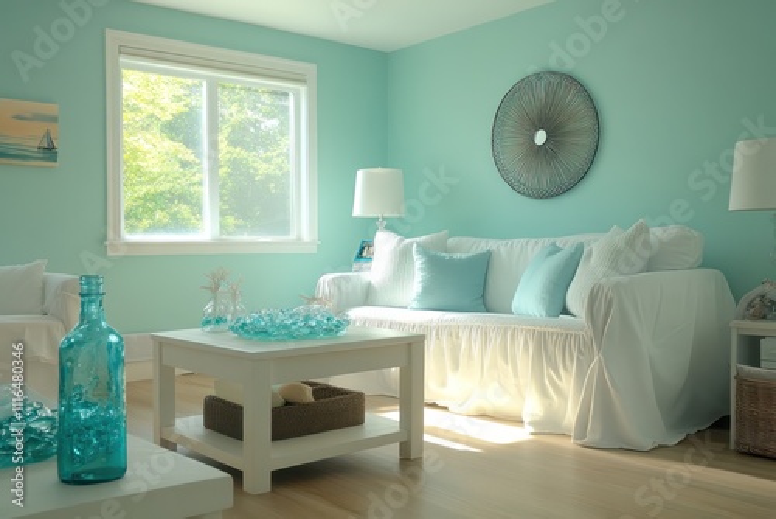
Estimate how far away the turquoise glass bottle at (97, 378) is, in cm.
90.6
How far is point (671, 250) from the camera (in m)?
3.527
